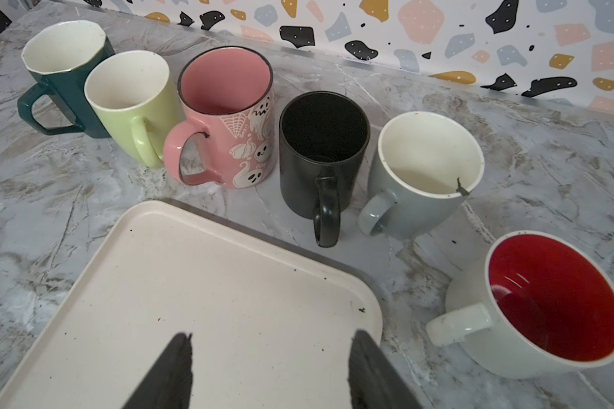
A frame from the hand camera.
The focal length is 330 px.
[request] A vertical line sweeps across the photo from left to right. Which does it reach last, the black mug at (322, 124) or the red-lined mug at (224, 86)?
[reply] The black mug.
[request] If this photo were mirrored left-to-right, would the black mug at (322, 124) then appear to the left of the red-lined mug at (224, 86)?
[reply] Yes.
